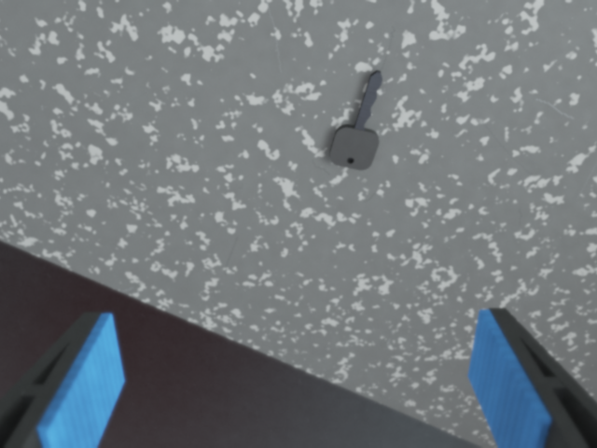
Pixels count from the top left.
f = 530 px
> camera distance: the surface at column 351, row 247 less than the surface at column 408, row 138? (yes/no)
no
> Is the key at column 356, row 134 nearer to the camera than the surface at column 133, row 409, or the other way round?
key at column 356, row 134
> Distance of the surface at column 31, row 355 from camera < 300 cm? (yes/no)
yes
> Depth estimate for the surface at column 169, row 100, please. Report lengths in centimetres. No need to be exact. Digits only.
28
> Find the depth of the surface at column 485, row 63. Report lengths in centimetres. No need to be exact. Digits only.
26
